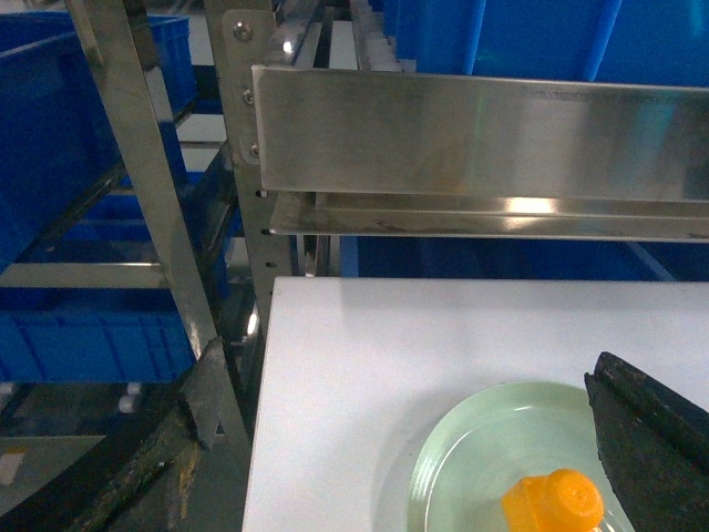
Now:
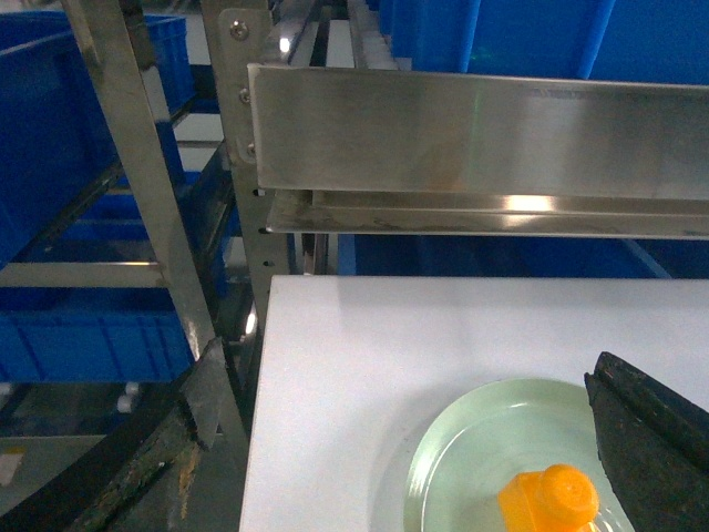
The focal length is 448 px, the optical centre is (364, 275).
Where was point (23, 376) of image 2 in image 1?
[25, 376]
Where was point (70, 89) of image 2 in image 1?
[73, 89]
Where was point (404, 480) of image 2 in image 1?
[408, 483]
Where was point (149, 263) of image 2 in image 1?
[151, 263]
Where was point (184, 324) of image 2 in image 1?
[186, 324]
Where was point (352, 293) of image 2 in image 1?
[355, 294]
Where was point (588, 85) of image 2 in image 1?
[594, 88]
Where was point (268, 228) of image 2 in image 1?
[271, 230]
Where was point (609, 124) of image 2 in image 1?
[614, 127]
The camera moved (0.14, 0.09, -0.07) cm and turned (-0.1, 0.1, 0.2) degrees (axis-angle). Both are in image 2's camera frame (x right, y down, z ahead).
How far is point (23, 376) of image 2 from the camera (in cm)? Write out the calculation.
In image 1: (25, 376)
Lens distortion: small
Corrected for the turn = (25, 376) rotated by (0.1, -0.1, -0.2) degrees = (24, 376)
Disparity in x = 24 - 23 = 1 px, too small to triangulate
Depth by eye: about 79.0 cm
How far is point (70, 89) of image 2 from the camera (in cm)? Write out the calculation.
In image 1: (73, 89)
Lens distortion: small
Corrected for the turn = (73, 89) rotated by (0.1, -0.1, -0.2) degrees = (71, 89)
Disparity in x = 71 - 70 = 1 px, too small to triangulate
Depth by eye: about 52.5 cm
